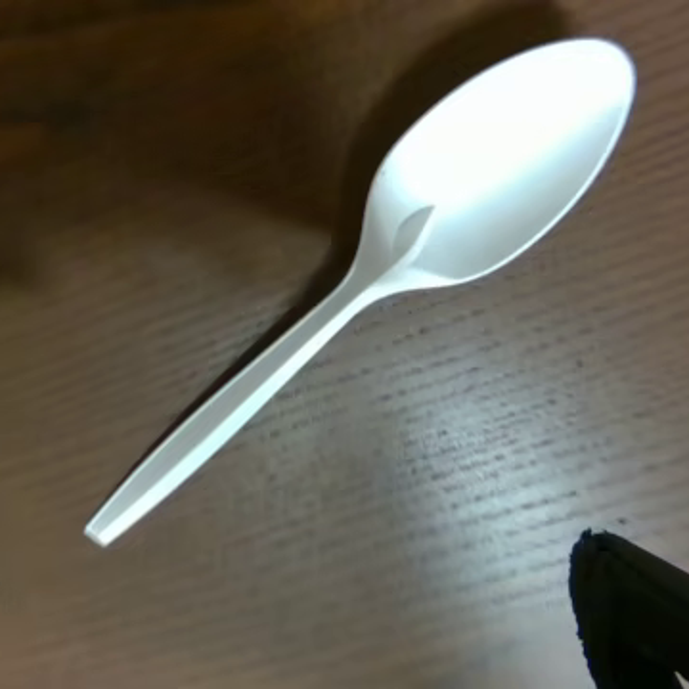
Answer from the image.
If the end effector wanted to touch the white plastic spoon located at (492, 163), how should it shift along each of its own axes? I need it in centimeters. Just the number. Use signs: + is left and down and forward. [-5, -5, 7]
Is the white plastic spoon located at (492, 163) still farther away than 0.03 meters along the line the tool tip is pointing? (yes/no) Yes
